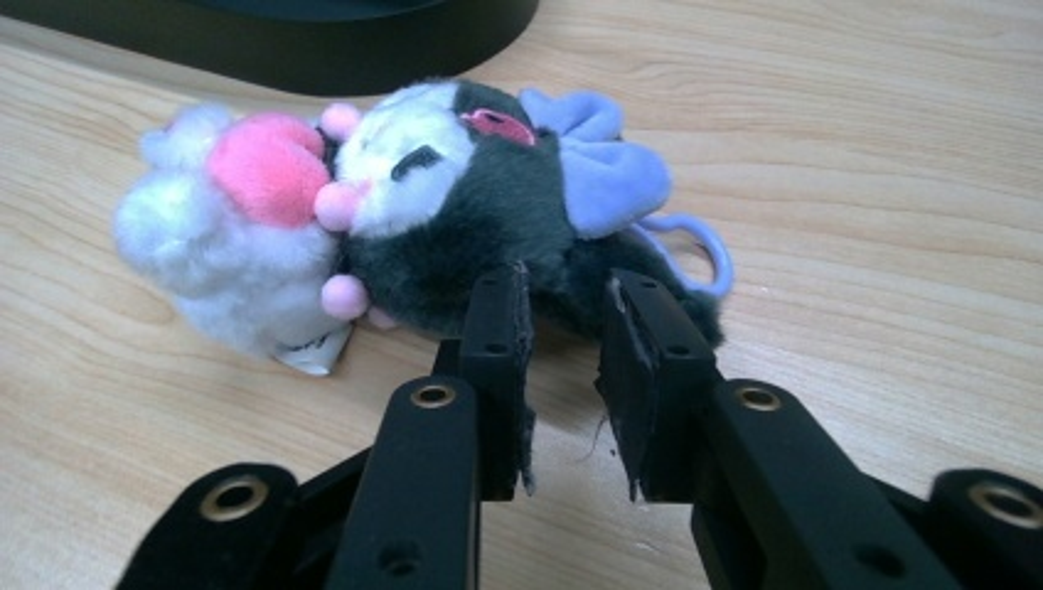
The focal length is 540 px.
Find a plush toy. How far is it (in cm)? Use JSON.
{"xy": [222, 237], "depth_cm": 10.7}
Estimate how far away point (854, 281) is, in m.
0.156
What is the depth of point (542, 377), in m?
0.139
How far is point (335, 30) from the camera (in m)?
0.175
